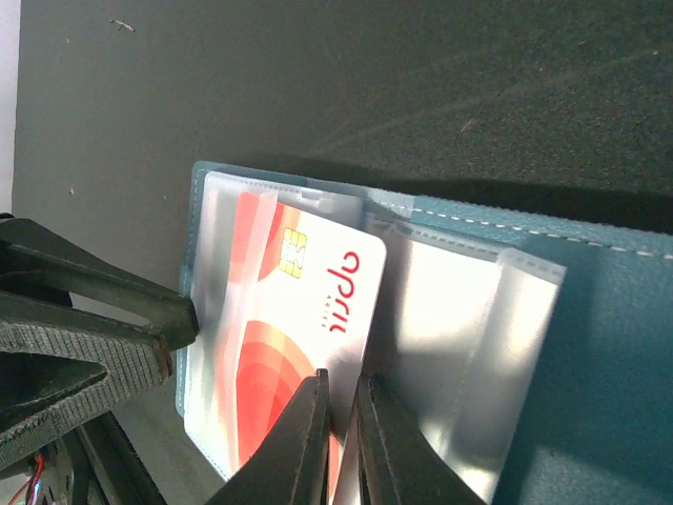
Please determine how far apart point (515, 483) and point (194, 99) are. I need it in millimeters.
172 millimeters
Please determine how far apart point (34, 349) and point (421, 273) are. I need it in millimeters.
105 millimeters
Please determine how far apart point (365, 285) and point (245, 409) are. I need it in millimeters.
59 millimeters
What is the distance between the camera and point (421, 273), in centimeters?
8.9 centimeters
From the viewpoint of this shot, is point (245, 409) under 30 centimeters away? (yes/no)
Yes
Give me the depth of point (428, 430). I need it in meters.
0.088 meters
